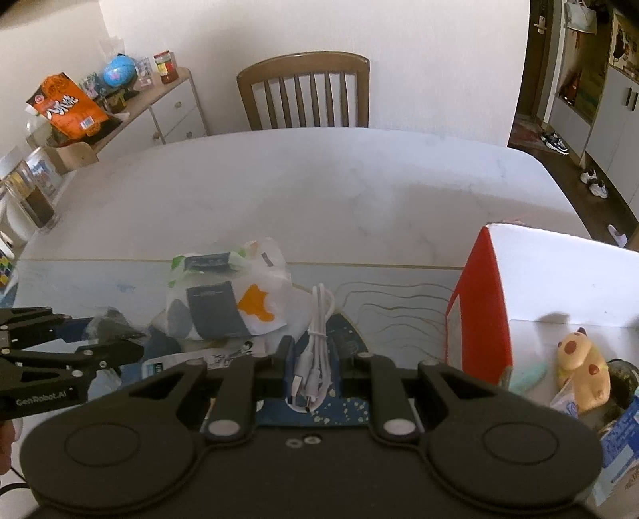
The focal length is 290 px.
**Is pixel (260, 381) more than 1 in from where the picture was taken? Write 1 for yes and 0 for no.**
1

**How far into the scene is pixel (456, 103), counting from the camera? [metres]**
0.907

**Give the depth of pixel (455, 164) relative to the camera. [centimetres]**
38.2

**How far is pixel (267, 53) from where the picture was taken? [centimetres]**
85.3

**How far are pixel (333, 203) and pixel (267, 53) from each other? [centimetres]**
88.7

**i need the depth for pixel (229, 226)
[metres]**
0.348

